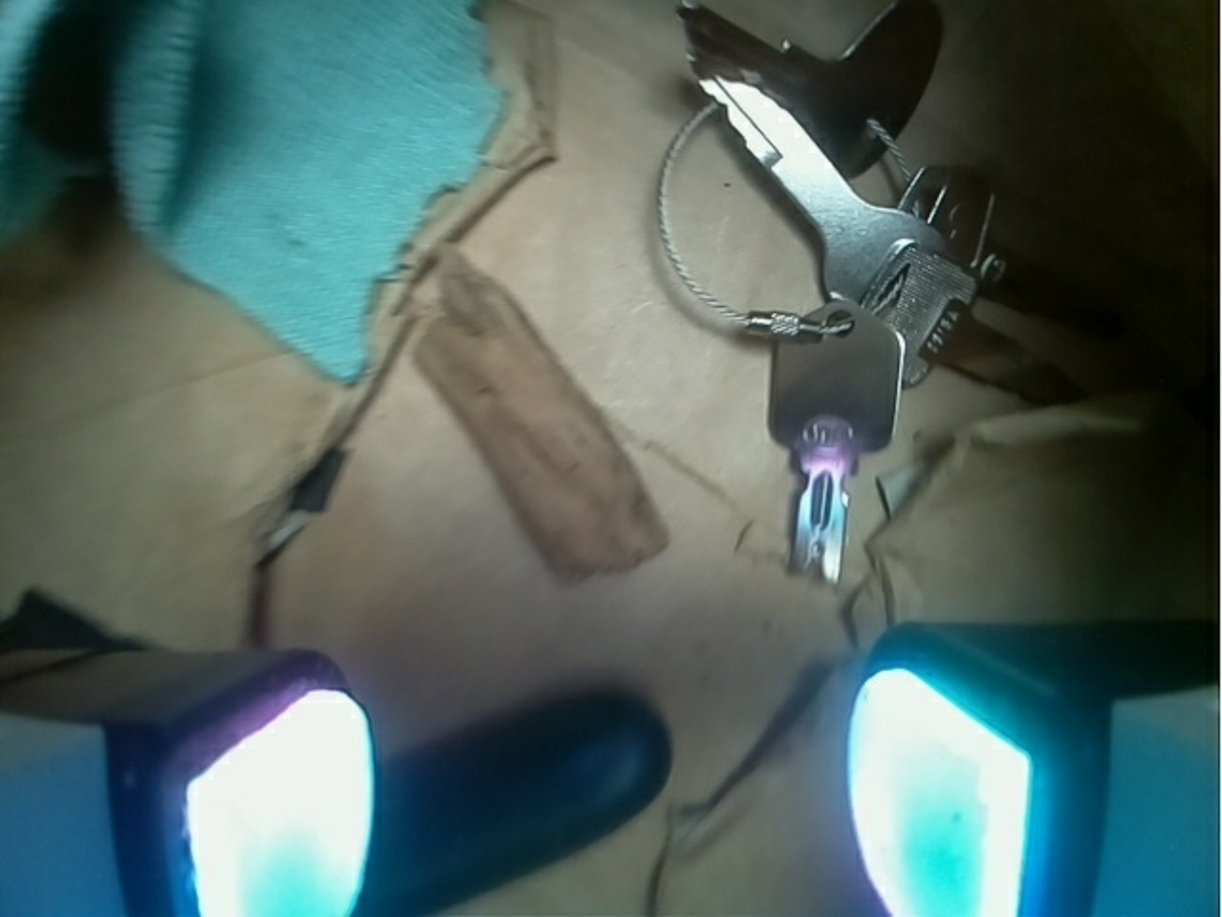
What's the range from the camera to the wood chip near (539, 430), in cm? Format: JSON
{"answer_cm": 11.4}
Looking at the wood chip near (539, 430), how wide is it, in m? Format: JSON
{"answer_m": 0.022}
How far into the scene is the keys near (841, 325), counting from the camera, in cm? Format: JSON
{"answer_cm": 11.8}
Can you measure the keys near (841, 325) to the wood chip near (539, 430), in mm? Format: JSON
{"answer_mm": 61}
